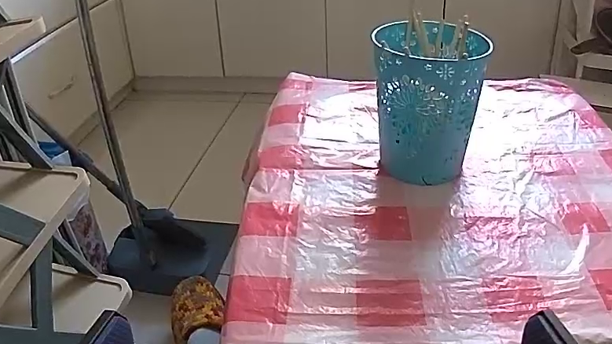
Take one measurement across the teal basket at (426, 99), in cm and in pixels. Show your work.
Physical size ≈ 10.8 cm
Edges: (377, 98), (476, 111)
Size in pixels = √((476 - 377)² + (111 - 98)²) = 100 px
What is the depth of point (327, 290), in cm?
41.4
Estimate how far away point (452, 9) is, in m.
1.395
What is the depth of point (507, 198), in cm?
52.1
